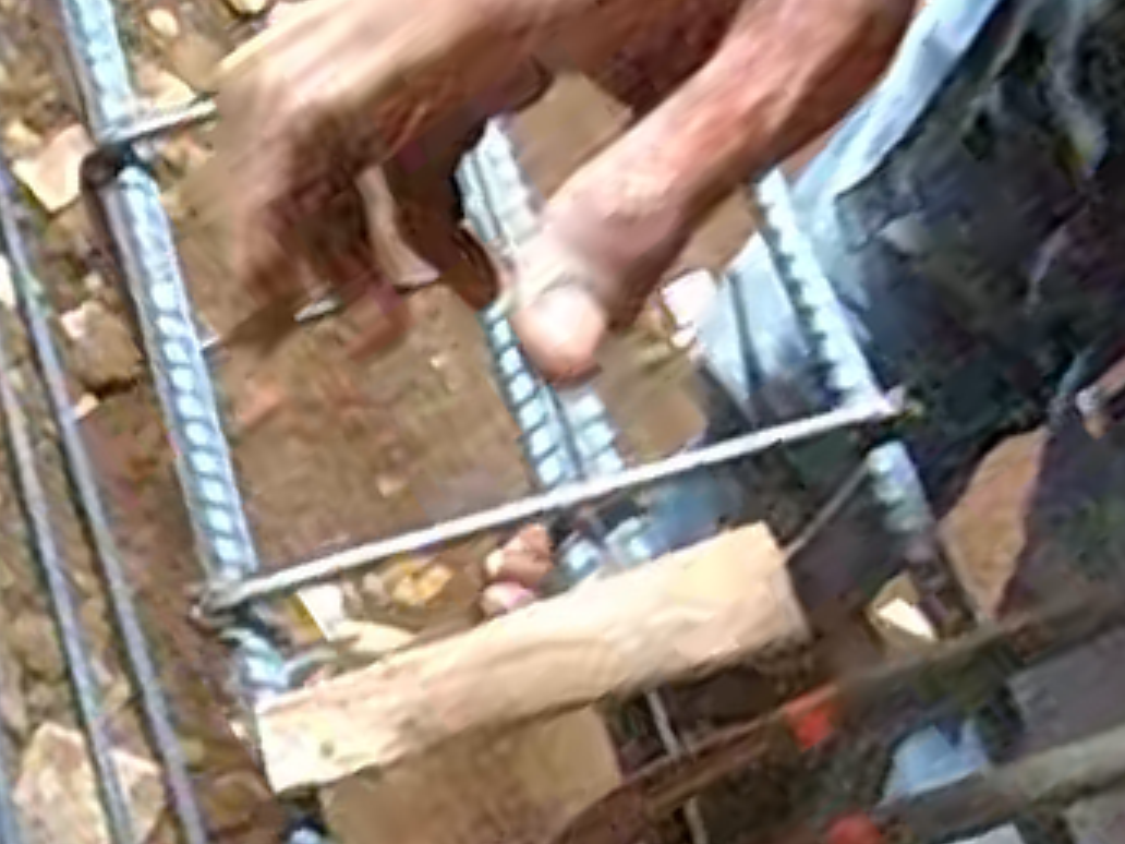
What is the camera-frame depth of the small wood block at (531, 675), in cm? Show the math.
Edges: (259, 755), (793, 579)
True size across the line of sight ≈ 14.8 cm
Size in the image = √((793 − 259)² + (755 − 579)²) = 562 px
Focal length ≈ 1920 px
Distance = focal length × true size ÷ size in the image = 1920 × 14.8 ÷ 562 = 50.6 cm
